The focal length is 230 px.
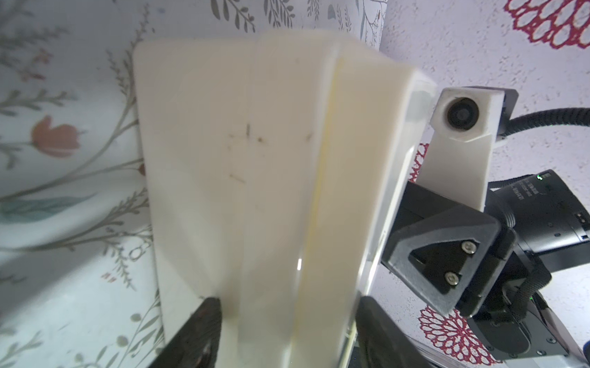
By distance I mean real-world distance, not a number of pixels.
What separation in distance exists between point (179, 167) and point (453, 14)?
0.532m

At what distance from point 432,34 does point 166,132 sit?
52.2 cm

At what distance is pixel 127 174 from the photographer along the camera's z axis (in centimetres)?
9.1

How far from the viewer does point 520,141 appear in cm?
43.6

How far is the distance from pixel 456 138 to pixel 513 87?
408 millimetres

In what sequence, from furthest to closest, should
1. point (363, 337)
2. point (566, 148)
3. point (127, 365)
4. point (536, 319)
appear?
point (566, 148) > point (536, 319) > point (127, 365) > point (363, 337)

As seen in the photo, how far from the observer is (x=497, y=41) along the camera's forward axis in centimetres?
39.3

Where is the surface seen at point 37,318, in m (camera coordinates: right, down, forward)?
(-0.084, 0.041, 0.078)

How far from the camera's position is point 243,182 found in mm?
71

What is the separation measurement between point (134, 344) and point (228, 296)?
67 millimetres

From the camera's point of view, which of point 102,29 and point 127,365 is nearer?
point 102,29

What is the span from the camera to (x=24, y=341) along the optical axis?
7.6 cm

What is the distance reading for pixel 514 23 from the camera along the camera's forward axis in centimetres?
37.5

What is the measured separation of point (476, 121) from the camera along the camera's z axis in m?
0.137

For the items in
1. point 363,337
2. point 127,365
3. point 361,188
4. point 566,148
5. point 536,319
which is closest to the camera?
point 361,188

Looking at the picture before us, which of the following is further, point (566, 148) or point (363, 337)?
point (566, 148)

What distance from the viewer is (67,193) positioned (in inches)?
2.96

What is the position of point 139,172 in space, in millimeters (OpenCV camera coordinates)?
(-63, -5, 95)

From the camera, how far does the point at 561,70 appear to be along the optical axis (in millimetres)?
372

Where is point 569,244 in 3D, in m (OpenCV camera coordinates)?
(0.195, 0.040, 0.168)

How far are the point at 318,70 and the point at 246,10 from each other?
103 mm

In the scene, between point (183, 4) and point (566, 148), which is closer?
point (183, 4)

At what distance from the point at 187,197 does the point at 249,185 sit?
32 millimetres
